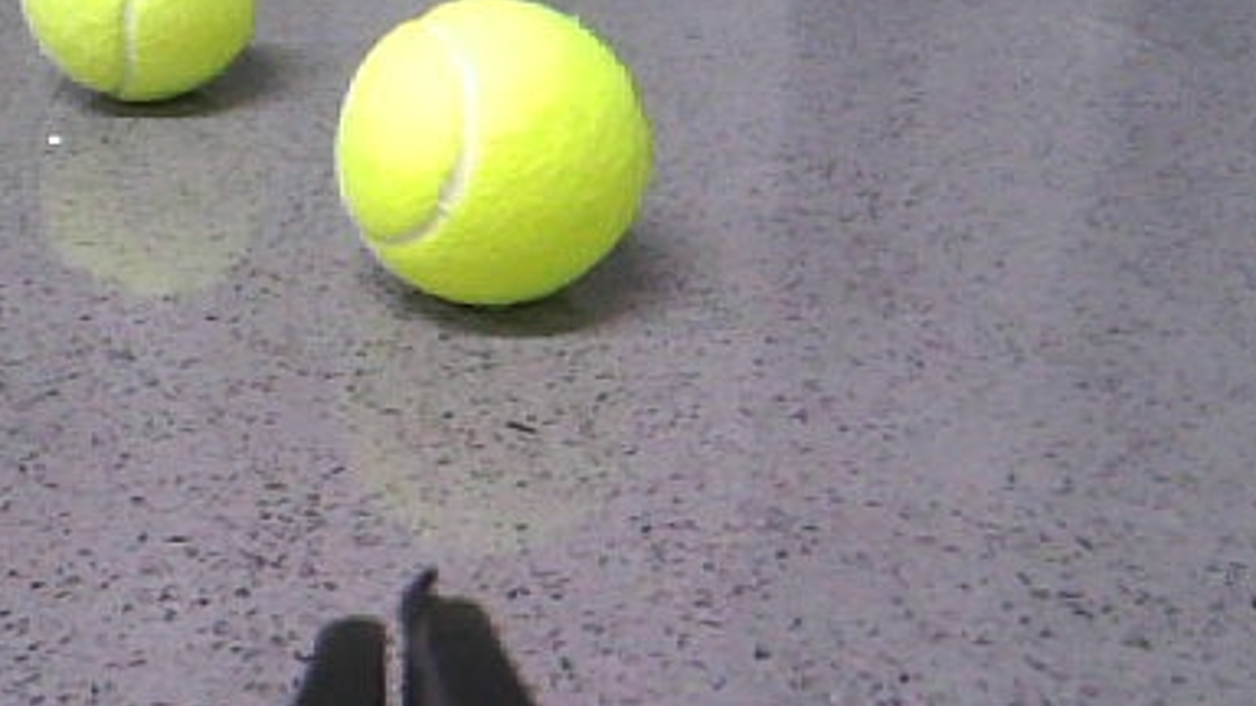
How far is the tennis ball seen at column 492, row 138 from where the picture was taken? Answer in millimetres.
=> 313 mm
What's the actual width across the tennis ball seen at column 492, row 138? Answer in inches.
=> 2.6 in
